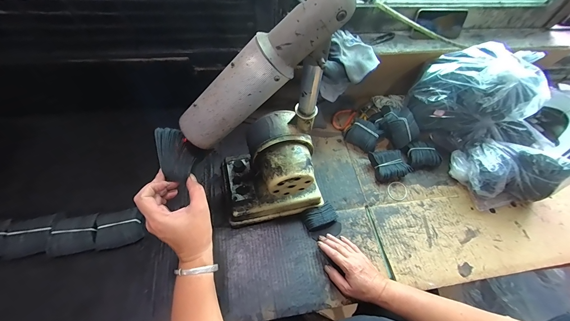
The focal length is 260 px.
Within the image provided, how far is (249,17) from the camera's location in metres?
0.555

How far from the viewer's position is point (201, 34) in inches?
22.79

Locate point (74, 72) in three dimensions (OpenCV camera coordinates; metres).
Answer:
(-0.470, -0.196, 0.576)

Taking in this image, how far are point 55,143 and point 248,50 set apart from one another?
0.588m

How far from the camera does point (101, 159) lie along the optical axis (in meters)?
0.618

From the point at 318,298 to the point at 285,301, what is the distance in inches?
2.65

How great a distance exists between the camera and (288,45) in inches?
11.19

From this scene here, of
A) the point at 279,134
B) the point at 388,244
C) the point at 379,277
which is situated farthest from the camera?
the point at 388,244

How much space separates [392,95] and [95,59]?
2.606 feet

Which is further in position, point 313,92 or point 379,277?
point 379,277

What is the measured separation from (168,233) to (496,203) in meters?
0.767

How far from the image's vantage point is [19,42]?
0.519 metres

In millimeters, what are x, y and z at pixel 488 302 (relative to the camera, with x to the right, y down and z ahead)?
(904, 632, 1148)

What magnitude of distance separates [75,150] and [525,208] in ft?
3.699

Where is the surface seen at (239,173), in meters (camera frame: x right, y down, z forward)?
(-0.101, 0.029, 0.578)

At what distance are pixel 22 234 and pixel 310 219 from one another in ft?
1.888

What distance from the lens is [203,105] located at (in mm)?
338

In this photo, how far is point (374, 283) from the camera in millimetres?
504

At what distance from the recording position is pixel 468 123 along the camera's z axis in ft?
2.241

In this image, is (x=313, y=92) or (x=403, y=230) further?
(x=403, y=230)

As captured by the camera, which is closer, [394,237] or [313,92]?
[313,92]

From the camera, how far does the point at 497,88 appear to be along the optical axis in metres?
0.604

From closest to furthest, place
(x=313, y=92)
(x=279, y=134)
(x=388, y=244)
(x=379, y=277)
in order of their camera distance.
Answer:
(x=313, y=92)
(x=279, y=134)
(x=379, y=277)
(x=388, y=244)
